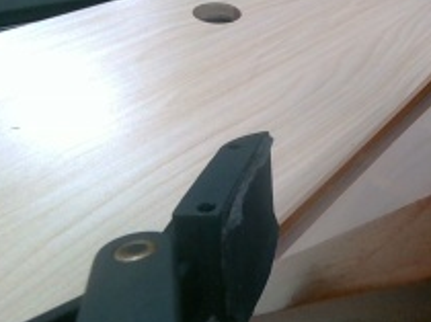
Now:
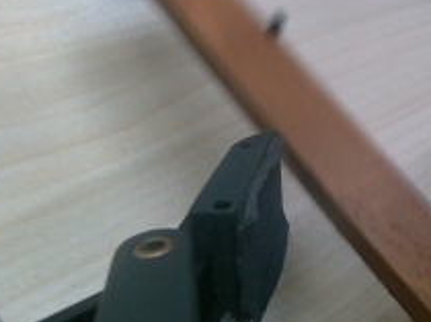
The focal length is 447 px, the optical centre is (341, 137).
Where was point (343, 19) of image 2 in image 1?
[161, 160]
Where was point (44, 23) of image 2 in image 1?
out of view
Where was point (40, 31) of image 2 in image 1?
out of view
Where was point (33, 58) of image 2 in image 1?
out of view
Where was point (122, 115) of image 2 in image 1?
out of view
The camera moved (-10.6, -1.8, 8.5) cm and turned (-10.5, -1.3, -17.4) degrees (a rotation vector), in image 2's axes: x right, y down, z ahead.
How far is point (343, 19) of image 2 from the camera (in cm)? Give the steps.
Match in image 1: (161, 160)
Lens distortion: small
Corrected for the turn = (161, 160) rotated by (10.5, 1.3, 17.4) degrees = (183, 25)
Disparity in x = 183 − 343 = -160 px
Pixels from centre = 183 − 341 = -158 px
Depth = (focal length × move right − pixels from centre × move ahead) ÷ disparity = (447 × (-10.6) − (-158) × 8.5) ÷ (-160) = (-4738.2 − (-1343)) ÷ (-160) = -3395.2 ÷ (-160) = 21.2 cm
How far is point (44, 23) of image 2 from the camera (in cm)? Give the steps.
Match in image 1: out of view, so can't triangulate
Depth by eye ≈ 15.5 cm
